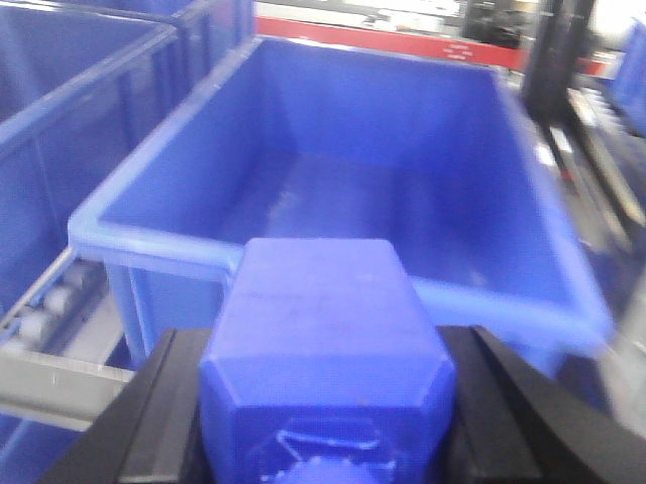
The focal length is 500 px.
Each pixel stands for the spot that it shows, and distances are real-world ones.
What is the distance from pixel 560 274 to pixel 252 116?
46.1 cm

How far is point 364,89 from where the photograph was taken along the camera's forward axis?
2.275ft

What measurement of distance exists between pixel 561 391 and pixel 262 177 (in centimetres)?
63.8

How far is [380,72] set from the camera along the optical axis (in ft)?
2.225

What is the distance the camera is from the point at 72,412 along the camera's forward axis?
43.1cm

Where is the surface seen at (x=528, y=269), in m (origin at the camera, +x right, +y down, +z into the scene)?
(0.171, 0.039, 0.418)

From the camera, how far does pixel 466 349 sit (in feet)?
0.314

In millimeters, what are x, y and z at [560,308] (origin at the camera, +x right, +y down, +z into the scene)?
(158, 57, 334)

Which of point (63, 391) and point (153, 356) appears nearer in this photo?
point (153, 356)

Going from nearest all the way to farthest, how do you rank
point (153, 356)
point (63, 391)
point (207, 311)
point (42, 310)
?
point (153, 356) < point (207, 311) < point (63, 391) < point (42, 310)

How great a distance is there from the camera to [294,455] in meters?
0.070

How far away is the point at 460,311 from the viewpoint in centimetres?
29.7

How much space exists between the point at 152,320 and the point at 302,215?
298 millimetres

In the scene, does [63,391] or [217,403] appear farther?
[63,391]

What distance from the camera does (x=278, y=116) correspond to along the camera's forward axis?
2.407 feet

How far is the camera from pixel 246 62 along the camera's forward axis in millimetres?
629

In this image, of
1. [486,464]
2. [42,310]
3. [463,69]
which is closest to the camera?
[486,464]

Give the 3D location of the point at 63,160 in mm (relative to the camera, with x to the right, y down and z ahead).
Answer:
(-269, -65, 513)

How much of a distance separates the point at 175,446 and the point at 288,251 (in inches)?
2.10

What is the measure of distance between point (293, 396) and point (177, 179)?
41.9 centimetres

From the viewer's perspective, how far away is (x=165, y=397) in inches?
3.20

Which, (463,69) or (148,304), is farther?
(463,69)

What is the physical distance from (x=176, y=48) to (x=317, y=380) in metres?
0.745
